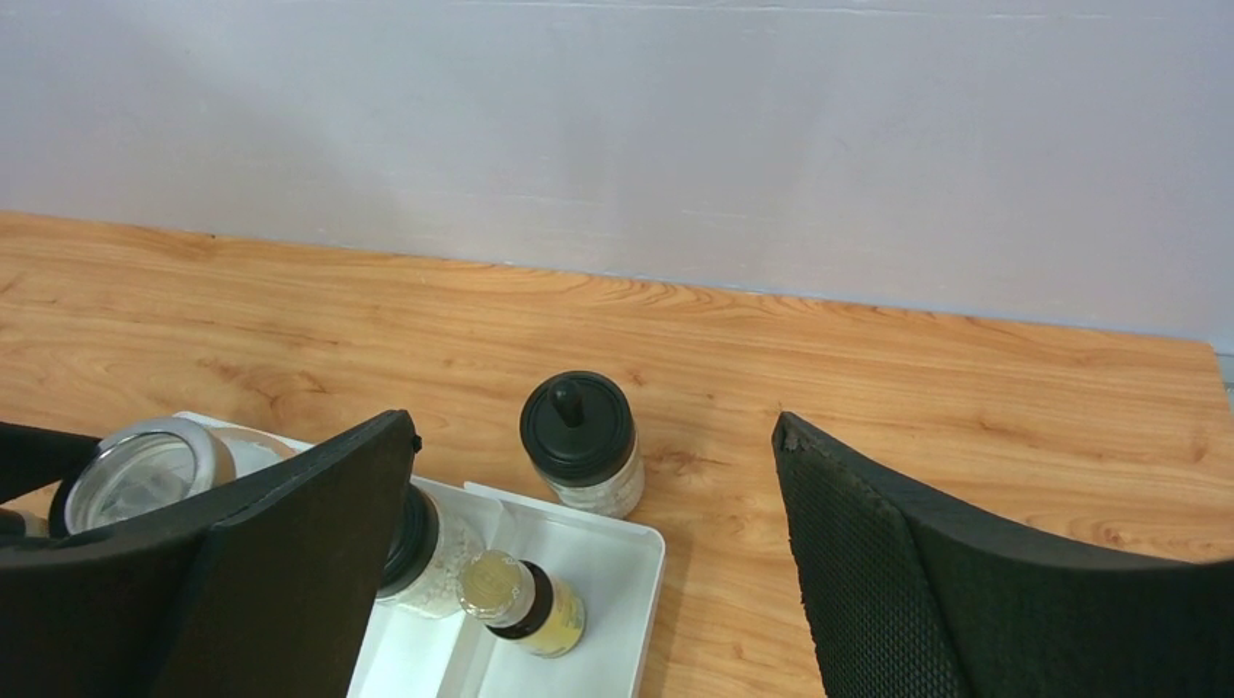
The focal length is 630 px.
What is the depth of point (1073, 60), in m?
0.29
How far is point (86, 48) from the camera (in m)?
0.42
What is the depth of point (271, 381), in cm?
50.6
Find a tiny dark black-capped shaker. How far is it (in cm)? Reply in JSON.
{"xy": [576, 425], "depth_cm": 33.4}
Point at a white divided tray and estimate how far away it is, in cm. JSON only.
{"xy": [425, 658], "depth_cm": 38.9}
